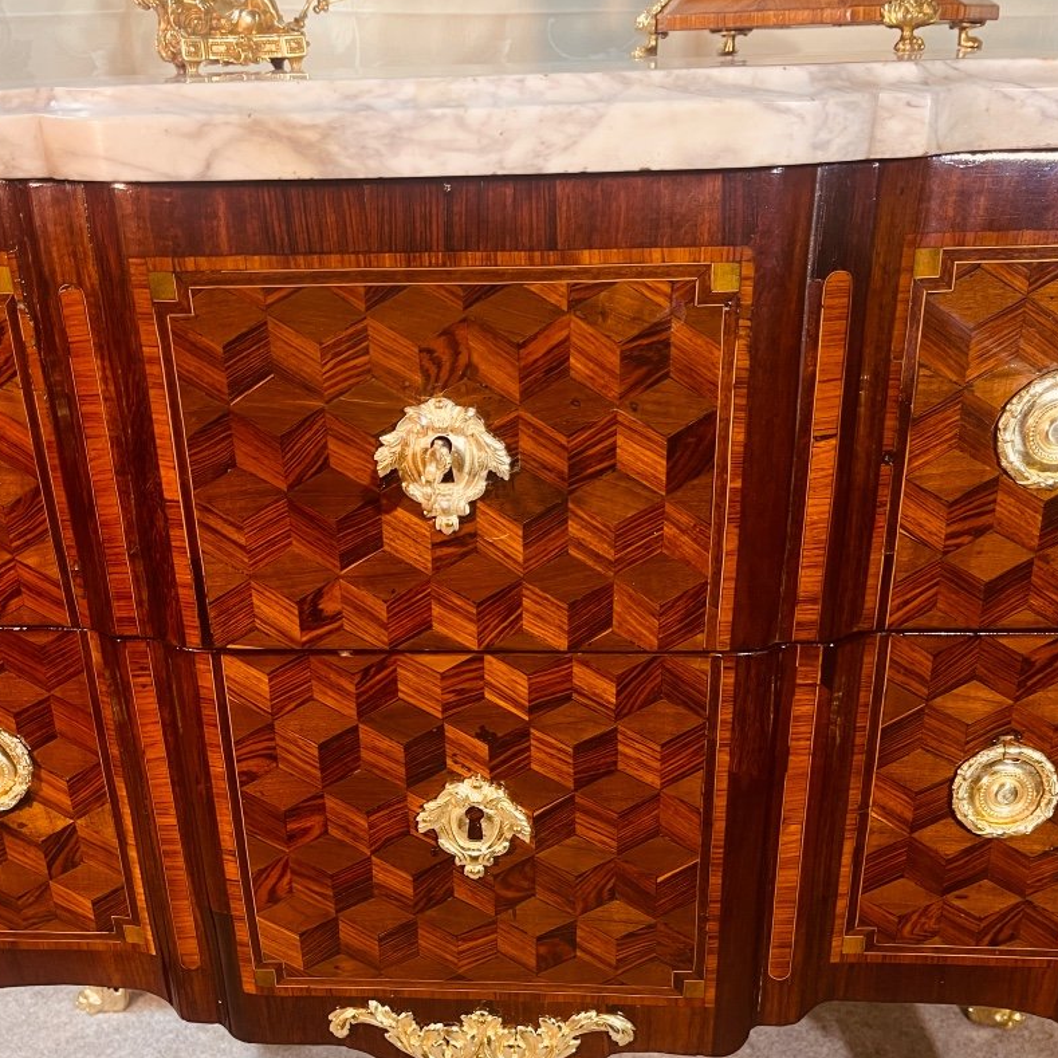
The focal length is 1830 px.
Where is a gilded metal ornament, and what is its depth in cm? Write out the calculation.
Location: (483, 1038)
Opposite edges: (331, 1031), (628, 1042)
Size in pixels = sqrt((628 - 331)^2 + (1042 - 1031)^2) = 297 px
Actual size ≈ 20.8 cm
Distance from the camera = focal length * actual size / size in pixels = 1830 * 20.8 / 297 = 128.2 cm
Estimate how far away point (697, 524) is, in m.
1.128
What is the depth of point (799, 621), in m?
1.165
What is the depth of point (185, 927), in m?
1.283
